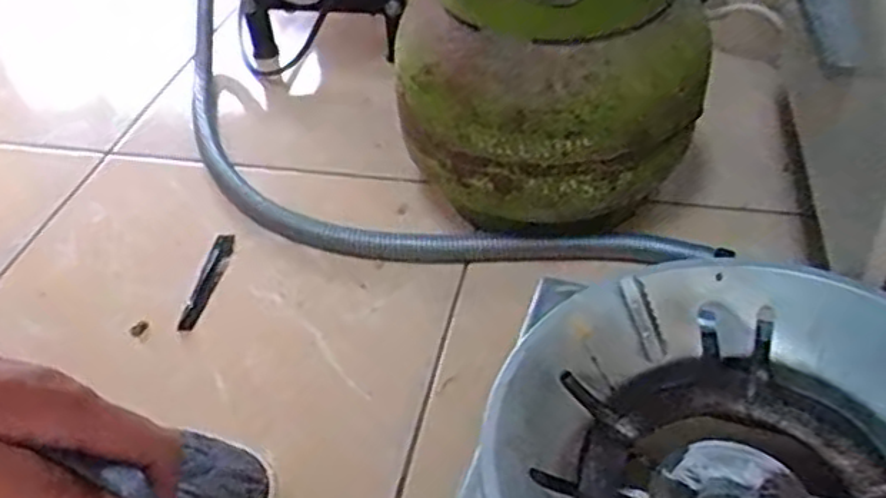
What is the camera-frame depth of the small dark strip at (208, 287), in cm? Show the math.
Edge pixels: (229, 234), (186, 331)
Real span parallel to the image plane ≈ 9.2 cm
Span in pixels = √((229 − 186)² + (331 − 234)²) = 106 px
Focal length ≈ 820 px
Depth = focal length × real span / span in pixels = 820 × 9.2 / 106 = 71.2 cm
